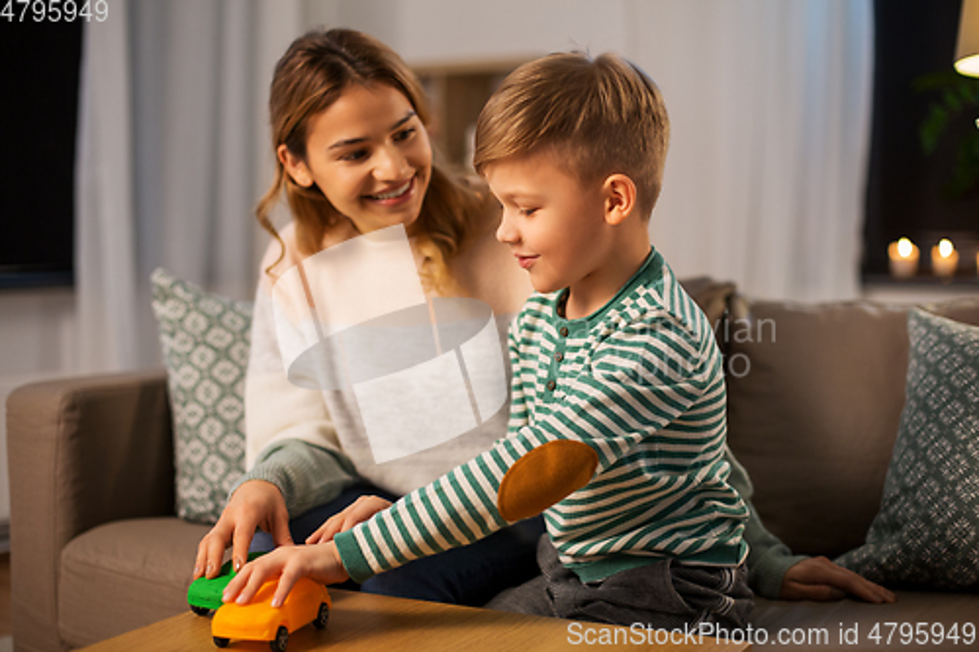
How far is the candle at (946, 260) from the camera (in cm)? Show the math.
Endpoints: (944, 238), (944, 277)
True size ≈ 10.9 cm
Size in the image = 277 − 238 = 39 px
Focal length ≈ 890 px
Depth = focal length × true size ÷ size in the image = 890 × 10.9 ÷ 39 = 248.7 cm
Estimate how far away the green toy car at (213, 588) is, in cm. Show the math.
Endpoints: (255, 552), (200, 615)
True size ≈ 6.9 cm
Size in the image = √((255 − 200)² + (615 − 552)²) = 84 px
Depth = focal length × true size ÷ size in the image = 890 × 6.9 ÷ 84 = 73.1 cm
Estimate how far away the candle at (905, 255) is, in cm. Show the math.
Endpoints: (903, 237), (903, 278)
True size ≈ 12.2 cm
Size in the image = 278 − 237 = 41 px
Depth = focal length × true size ÷ size in the image = 890 × 12.2 ÷ 41 = 264.8 cm
